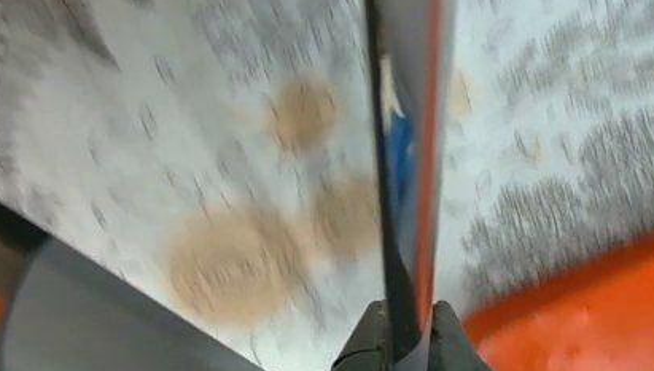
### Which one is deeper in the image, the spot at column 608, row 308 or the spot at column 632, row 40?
The spot at column 608, row 308, it's more distant.

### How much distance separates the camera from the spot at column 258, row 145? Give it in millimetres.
Close to 209 millimetres.

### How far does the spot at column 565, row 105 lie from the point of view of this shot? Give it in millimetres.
About 217 millimetres.

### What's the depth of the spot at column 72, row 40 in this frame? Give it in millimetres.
Somewhere near 189 millimetres.

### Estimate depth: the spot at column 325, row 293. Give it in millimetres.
I'd estimate 235 millimetres.

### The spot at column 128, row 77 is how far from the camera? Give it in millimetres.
About 195 millimetres.

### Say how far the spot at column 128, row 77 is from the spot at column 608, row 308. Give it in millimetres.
I get 191 millimetres.

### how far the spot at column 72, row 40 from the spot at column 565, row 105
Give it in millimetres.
Straight line: 145 millimetres.

